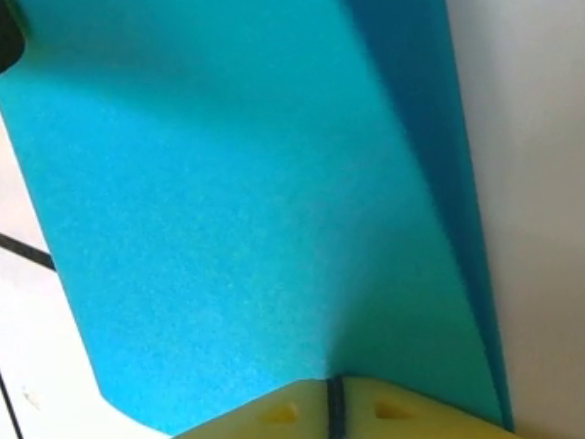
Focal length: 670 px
(1) From where the camera stands, is the spot at pixel 105,126 or the spot at pixel 241,427 closer?
Solution: the spot at pixel 241,427
(2) Can you tell how far the spot at pixel 375,33 is from the camera (meters)? Roughly is fine.
Solution: 0.07 m
(3) What's the z-distance of the spot at pixel 80,160 from the camera (meters)? Roughly is fine.
Solution: 0.11 m
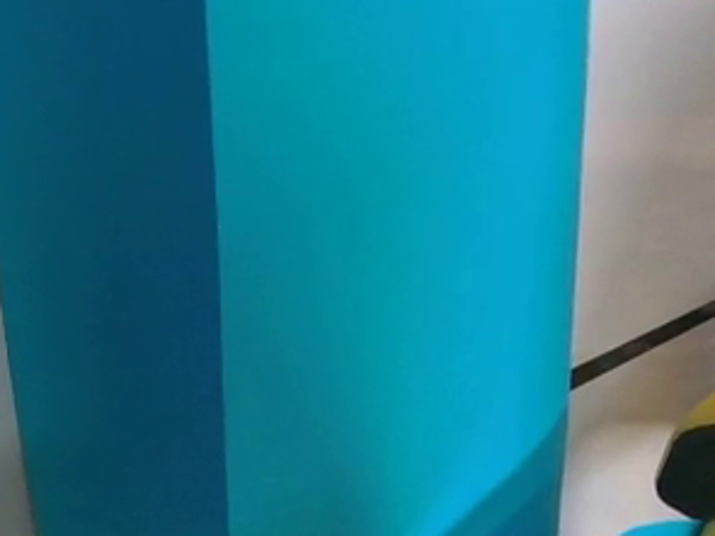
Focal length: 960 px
(4) From where the camera stands, is the spot at pixel 597,73 or the spot at pixel 76,156 closer?
Solution: the spot at pixel 76,156
(5) Can you tell how far the spot at pixel 163,95 is from the camera (meters)? Roughly is fine.
Solution: 0.08 m
(6) What's the z-distance of the spot at pixel 170,498 from the camera (meters)? Roughly is fine.
Solution: 0.09 m
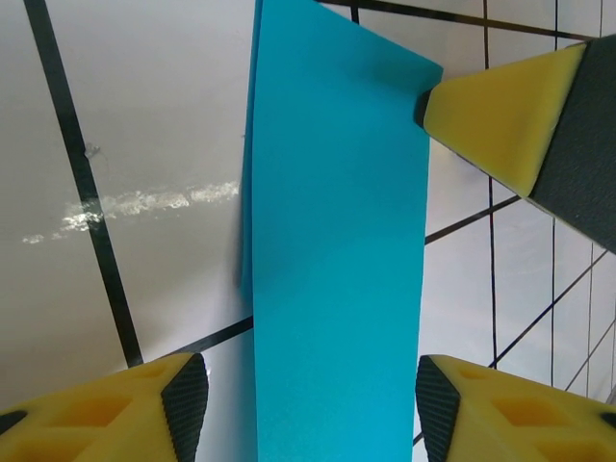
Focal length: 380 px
(7) From where the camera stands, is the spot at pixel 281,185 or the spot at pixel 572,297 closer?
Solution: the spot at pixel 281,185
(8) Can you tell how far the spot at pixel 248,193 is from the camera (meters)? Roughly is fine.
Solution: 0.12 m
(9) What's the z-distance of the spot at pixel 81,199 from the camera (meters)? Roughly is fine.
Solution: 0.09 m
